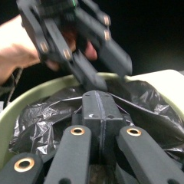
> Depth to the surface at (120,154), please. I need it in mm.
74 millimetres
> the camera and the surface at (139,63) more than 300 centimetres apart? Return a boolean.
false
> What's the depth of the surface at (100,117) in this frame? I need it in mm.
81 millimetres
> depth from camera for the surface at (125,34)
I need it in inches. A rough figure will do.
49 inches
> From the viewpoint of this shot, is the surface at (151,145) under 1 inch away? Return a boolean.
false
